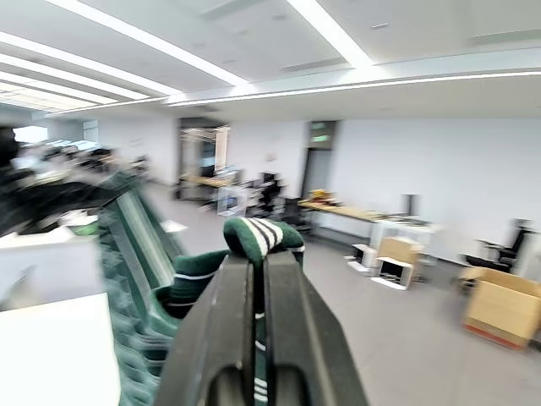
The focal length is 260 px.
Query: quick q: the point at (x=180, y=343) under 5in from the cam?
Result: Yes
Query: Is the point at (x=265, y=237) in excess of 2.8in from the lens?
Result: Yes
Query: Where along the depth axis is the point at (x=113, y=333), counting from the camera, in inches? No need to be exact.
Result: 9in
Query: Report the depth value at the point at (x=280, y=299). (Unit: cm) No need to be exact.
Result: 7cm
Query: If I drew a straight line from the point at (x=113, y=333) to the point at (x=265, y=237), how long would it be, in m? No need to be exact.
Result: 0.20m
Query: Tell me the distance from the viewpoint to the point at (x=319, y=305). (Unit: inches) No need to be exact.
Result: 3in
